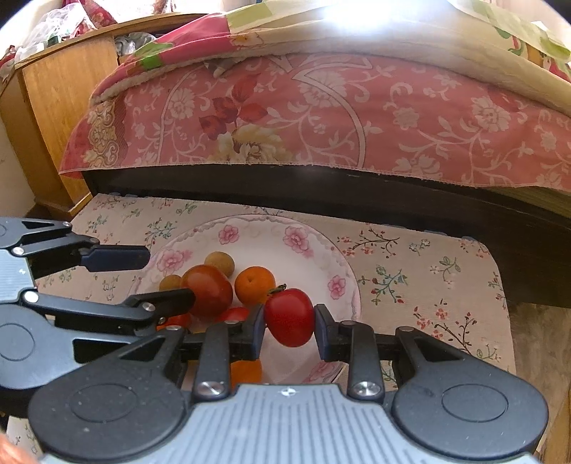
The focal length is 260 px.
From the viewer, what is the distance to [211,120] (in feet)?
0.856

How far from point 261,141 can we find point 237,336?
0.699ft

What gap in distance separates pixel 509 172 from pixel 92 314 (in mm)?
331

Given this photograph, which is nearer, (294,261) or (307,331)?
(307,331)

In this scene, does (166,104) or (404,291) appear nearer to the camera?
(404,291)

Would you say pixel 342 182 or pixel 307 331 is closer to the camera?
pixel 307 331

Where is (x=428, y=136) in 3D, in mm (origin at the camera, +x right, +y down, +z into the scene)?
(127, -101, 202)

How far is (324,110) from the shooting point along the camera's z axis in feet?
0.740

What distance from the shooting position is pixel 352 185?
25.6cm

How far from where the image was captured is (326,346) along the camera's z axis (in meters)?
0.099

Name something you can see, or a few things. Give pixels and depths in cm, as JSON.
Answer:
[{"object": "small red tomato", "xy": [290, 317], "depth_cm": 13.1}, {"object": "flowered cloth", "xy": [421, 257], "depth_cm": 23.1}]

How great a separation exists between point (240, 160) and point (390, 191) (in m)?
0.159

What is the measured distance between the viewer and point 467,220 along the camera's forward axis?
0.762 ft

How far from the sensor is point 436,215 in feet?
0.796

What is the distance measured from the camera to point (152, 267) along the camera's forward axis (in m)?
0.217

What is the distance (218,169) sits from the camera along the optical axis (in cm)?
29.2

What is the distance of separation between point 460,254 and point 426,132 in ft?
0.401

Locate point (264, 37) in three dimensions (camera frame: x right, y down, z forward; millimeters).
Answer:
(-21, -195, 190)
